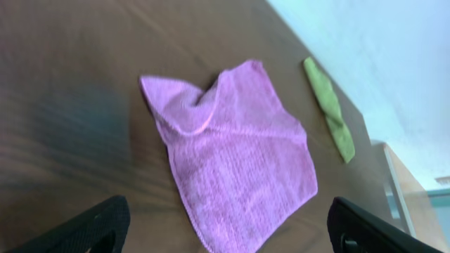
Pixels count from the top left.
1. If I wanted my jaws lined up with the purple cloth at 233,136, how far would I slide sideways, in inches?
Right by 0.4 in.
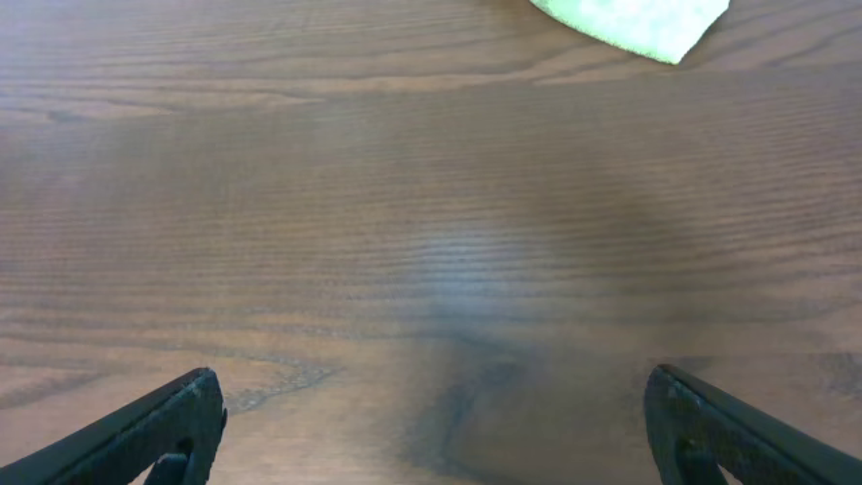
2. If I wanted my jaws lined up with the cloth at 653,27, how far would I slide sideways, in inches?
Right by 5.5 in.
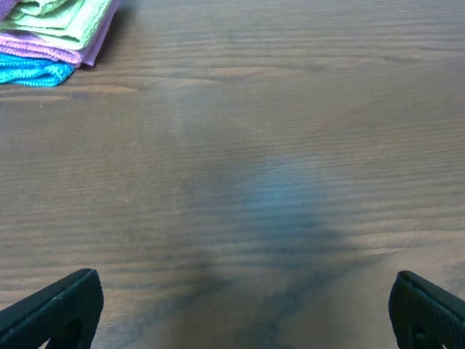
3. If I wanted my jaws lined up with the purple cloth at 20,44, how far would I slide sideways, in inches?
Left by 7.5 in.
